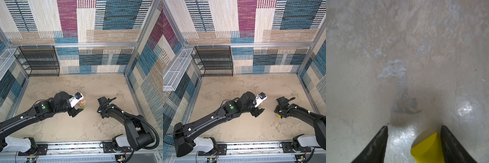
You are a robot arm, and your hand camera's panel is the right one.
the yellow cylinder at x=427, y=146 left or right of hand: right
